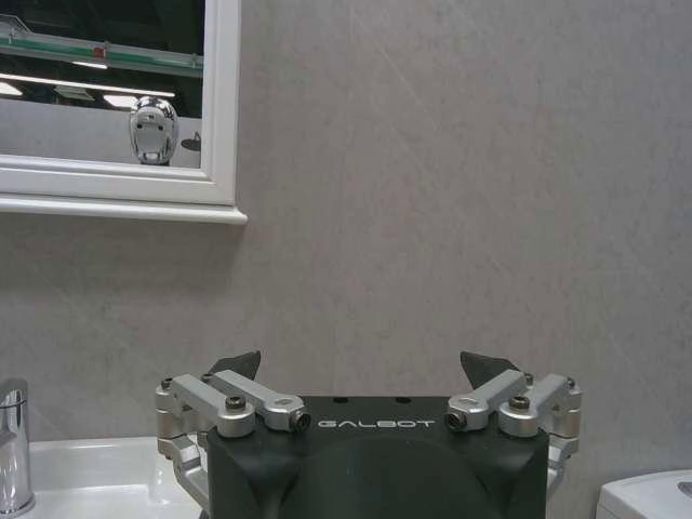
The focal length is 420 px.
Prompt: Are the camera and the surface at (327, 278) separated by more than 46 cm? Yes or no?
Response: yes

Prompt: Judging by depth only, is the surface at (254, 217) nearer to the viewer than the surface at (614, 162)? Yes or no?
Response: yes

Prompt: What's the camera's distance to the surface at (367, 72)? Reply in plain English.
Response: The estimated depth of the surface at (367, 72) from the camera is 75.9 cm.

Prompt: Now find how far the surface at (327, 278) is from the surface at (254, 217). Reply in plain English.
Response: The surface at (254, 217) and the surface at (327, 278) sit about 16.7 cm from each other.

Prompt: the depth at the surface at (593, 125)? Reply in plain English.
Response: In camera coordinates, the surface at (593, 125) has a depth of 86.4 cm.

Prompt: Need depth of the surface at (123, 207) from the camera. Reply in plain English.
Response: From the lens, the surface at (123, 207) is about 58.3 cm away.

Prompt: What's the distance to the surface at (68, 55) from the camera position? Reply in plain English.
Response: The image puts the surface at (68, 55) at a depth of 59.3 cm.

